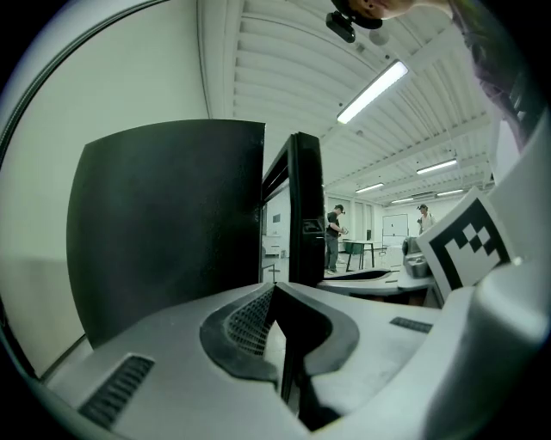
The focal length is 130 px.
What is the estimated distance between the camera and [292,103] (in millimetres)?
1731

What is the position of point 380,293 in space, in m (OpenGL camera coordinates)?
(0.090, -0.064, -0.084)

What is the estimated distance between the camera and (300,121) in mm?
2143

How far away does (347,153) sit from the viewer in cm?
301.8

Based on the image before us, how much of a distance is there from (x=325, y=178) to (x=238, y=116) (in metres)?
3.83

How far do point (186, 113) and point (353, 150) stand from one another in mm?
3578

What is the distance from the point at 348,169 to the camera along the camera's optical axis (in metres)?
3.89

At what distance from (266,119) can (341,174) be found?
11.296 feet

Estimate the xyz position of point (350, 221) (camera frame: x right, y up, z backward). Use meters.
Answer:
(3.340, -0.087, -5.237)

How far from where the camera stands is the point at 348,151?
9.607 ft

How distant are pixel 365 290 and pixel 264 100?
257.4 centimetres

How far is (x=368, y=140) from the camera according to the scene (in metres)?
2.36

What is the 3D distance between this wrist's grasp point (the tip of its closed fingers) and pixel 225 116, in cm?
257.6

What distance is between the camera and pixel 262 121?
7.179ft

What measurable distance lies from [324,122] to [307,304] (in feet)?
9.67

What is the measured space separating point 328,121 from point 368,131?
0.97 metres

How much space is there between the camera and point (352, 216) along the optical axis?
17.159 feet

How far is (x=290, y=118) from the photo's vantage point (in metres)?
2.07

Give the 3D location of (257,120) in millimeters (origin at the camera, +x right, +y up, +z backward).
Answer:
(-325, 1922, -2163)
